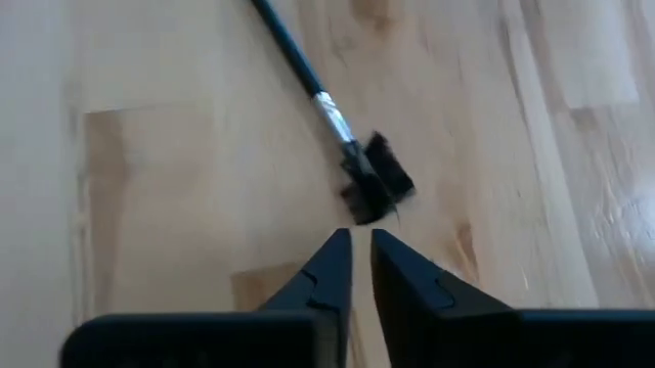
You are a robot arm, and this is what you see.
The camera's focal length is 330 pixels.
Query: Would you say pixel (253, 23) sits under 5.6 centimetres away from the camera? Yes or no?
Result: no
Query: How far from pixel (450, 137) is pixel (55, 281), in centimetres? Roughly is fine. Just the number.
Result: 15
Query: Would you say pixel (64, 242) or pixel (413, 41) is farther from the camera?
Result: pixel (413, 41)
